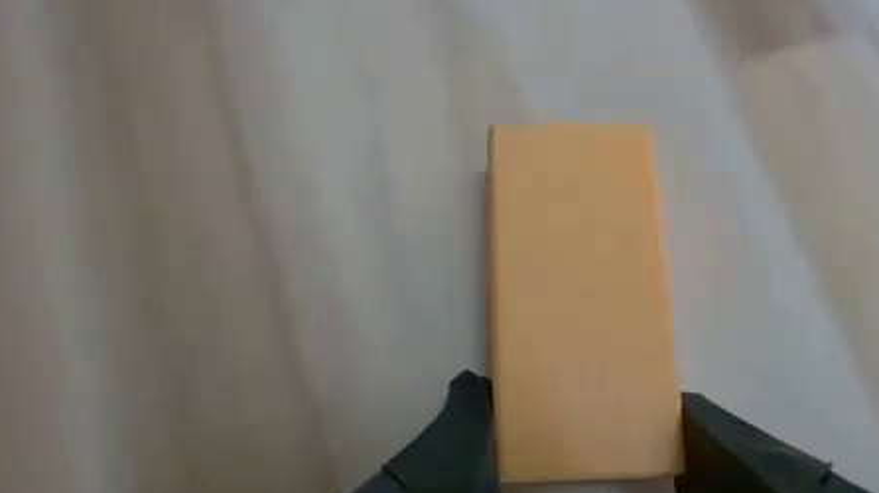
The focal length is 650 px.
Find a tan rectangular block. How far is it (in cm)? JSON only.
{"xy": [584, 373], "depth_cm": 9.7}
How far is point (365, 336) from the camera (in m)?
0.114
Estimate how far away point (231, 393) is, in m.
0.109
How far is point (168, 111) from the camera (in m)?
0.123
